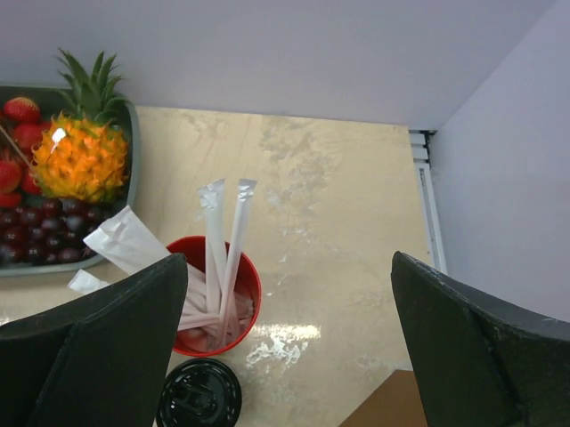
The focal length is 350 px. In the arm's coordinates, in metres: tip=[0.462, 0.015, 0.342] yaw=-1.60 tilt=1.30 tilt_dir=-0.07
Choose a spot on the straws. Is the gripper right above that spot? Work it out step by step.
Straws: pixel (214, 240)
Where the gripper would land: (257, 337)
Error right in the picture ≈ -0.048 m
Error up in the picture ≈ 0.064 m
Picture right, in the arm's axes = (cos(yaw), sin(yaw)) = (cos(-1.60), sin(-1.60)) = (-0.029, -1.000)
Picture up, in the arm's axes = (-sin(yaw), cos(yaw)) = (1.000, -0.029)
Move = error right · picture right + error up · picture up = -0.048 · (-0.029, -1.000) + 0.064 · (1.000, -0.029) = (0.065, 0.046) m
New position = tip + move = (0.462, 0.015) + (0.065, 0.046) = (0.527, 0.061) m
Length of the move = √(0.065² + 0.046²) = 0.080 m
Lined up (within 0.02 m)? 0.080 ≥ 0.02, so no
